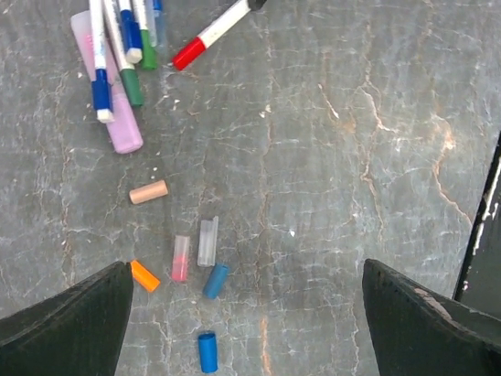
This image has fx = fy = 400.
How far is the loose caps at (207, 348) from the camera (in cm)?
35.0
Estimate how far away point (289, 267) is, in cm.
35.3
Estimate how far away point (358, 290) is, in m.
0.358
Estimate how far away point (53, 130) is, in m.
0.334
